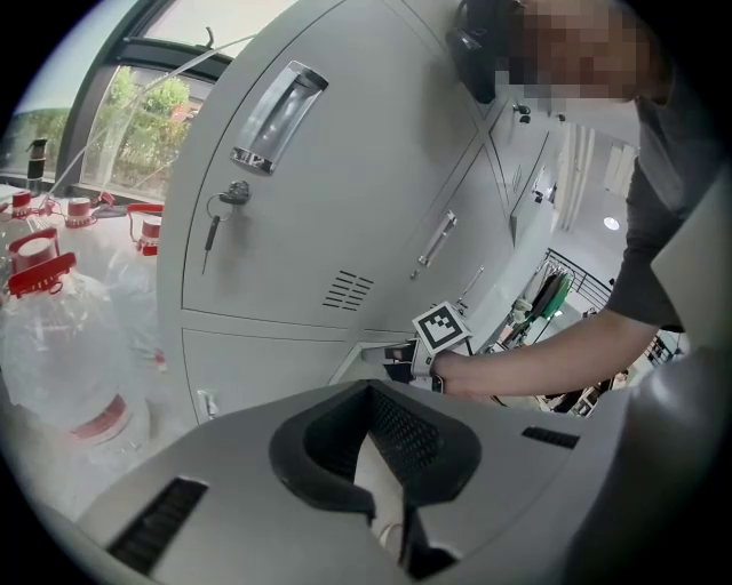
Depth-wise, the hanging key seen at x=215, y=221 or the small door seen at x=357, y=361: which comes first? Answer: hanging key
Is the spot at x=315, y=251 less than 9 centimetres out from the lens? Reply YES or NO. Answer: NO.
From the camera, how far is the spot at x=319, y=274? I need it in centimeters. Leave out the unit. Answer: 22.1
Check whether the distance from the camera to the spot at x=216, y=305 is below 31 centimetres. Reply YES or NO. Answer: YES.
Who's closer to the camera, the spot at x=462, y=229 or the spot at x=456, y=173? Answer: spot at x=456, y=173
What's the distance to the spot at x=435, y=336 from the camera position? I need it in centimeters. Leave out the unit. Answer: 24.3
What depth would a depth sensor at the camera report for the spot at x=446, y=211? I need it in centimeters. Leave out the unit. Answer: 26.8
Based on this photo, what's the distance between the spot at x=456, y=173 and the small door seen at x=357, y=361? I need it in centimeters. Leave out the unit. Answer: 41.3
